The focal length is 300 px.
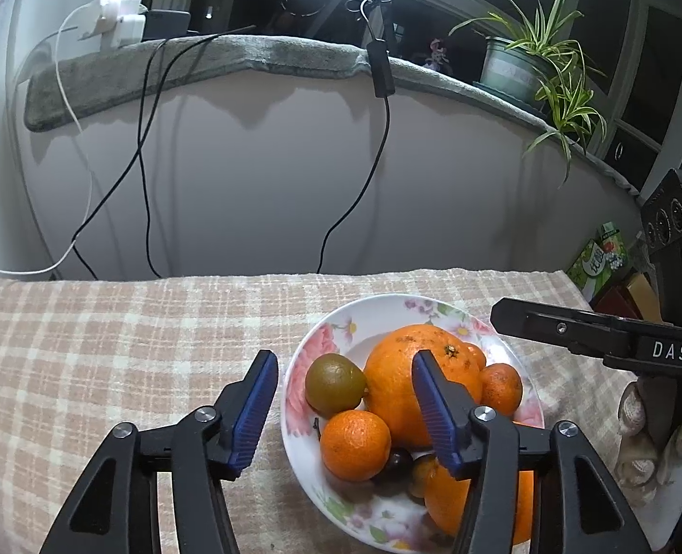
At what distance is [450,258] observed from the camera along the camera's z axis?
525 mm

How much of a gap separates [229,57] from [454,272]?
0.334 meters

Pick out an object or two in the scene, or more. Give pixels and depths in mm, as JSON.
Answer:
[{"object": "checked cloth", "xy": [109, 336], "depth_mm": 169}, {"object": "green-brown fruit", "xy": [333, 384], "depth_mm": 140}, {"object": "floral white plate", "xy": [331, 316], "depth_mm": 192}, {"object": "potted plant", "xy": [529, 70], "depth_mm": 320}]

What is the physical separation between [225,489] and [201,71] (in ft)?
1.164

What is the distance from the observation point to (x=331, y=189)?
0.378 meters

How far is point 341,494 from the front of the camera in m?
0.118

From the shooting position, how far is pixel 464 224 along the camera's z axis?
474 millimetres

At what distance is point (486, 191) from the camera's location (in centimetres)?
43.2

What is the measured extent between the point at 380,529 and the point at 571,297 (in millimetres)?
397

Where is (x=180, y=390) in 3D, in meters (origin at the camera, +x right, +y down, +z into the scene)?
(-0.104, 0.073, 0.162)

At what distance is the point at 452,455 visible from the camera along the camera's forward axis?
0.214 ft

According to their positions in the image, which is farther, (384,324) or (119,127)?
(119,127)

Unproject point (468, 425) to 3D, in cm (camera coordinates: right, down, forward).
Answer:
(3.6, 4.2, 7.1)

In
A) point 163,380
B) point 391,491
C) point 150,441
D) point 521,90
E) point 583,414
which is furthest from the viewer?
point 521,90

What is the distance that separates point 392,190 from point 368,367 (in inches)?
11.88

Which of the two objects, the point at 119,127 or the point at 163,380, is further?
the point at 119,127

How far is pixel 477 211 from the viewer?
1.502ft

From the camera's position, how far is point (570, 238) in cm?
57.3
